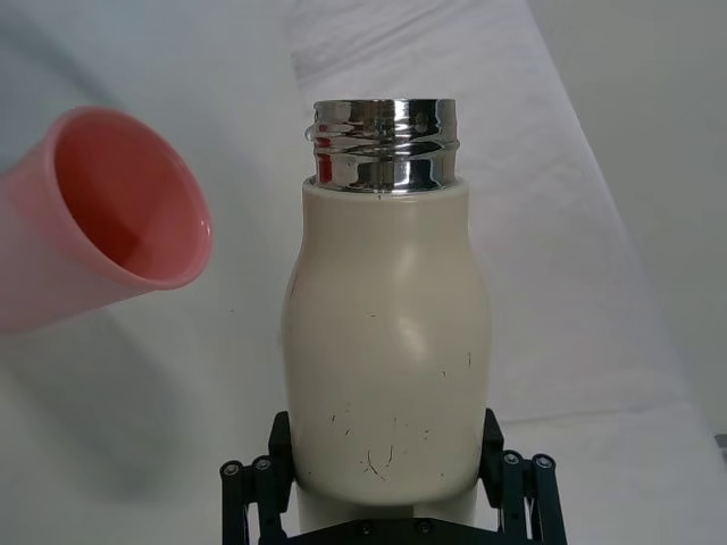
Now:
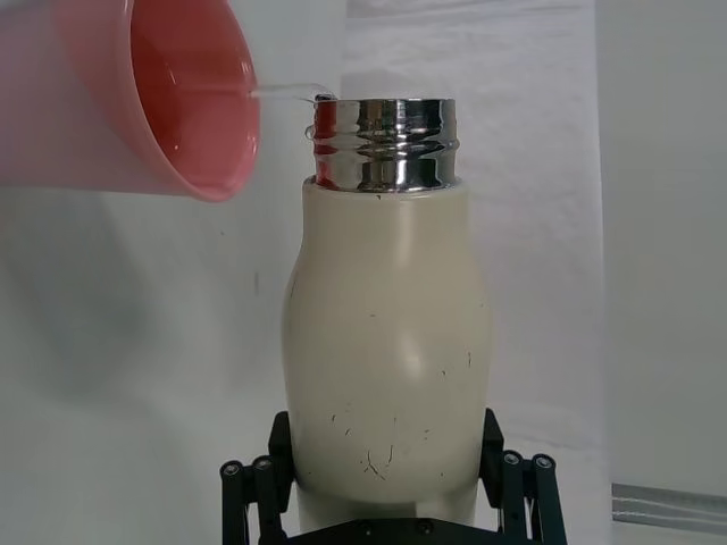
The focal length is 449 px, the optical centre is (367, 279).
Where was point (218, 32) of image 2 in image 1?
[147, 145]
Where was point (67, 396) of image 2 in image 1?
[121, 497]
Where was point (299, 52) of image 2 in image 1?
[259, 126]
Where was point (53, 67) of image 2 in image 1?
[13, 224]
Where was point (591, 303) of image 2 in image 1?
[616, 260]
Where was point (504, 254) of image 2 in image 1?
[514, 241]
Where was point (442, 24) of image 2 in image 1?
[385, 53]
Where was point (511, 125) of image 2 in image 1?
[479, 119]
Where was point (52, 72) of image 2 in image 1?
[13, 228]
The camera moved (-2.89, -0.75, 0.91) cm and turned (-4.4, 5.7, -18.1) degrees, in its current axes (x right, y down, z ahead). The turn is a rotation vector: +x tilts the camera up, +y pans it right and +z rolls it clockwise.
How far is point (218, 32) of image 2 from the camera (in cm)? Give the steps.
Same point in image 1: (147, 145)
Lens distortion: small
Corrected for the turn = (147, 145) rotated by (4.4, -5.7, 18.1) degrees = (145, 24)
Parallax in x = 145 - 218 = -73 px
Pixels from centre = 145 - 367 = -222 px
Depth = (focal length * move right - pixels from centre * move ahead) / parallax = (449 * (-2.89) - (-222) * 0.91) / (-73) = (-1297.61 - (-202.02)) / (-73) = -1095.59 / (-73) = 15.0 cm
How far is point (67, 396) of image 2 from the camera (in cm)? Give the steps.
Same point in image 1: (121, 497)
Lens distortion: small
Corrected for the turn = (121, 497) rotated by (4.4, -5.7, 18.1) degrees = (14, 373)
Parallax in x = 14 - 67 = -53 px
Pixels from centre = 14 - 367 = -353 px
Depth = (focal length * move right - pixels from centre * move ahead) / parallax = (449 * (-2.89) - (-353) * 0.91) / (-53) = (-1297.61 - (-321.23)) / (-53) = -976.38 / (-53) = 18.4 cm
